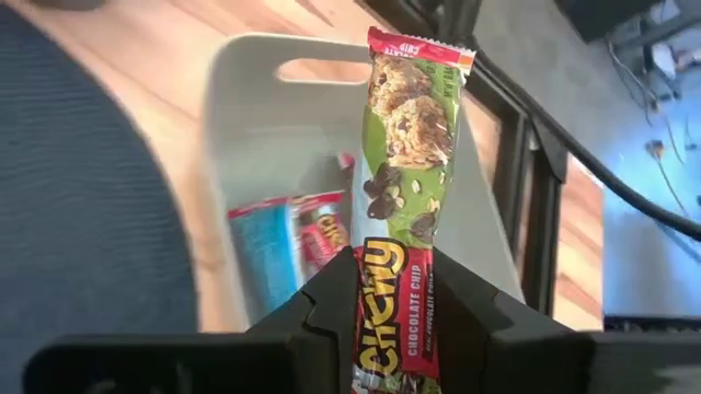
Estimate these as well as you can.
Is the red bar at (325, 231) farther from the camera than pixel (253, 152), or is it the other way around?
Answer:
pixel (253, 152)
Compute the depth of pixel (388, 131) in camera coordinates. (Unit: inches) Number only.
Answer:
3.6
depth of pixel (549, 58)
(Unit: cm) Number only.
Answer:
226.6
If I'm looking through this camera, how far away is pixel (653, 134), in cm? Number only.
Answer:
281.4
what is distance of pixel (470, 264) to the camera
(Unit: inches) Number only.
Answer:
8.5
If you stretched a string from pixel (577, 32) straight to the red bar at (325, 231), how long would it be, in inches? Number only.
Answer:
125.5
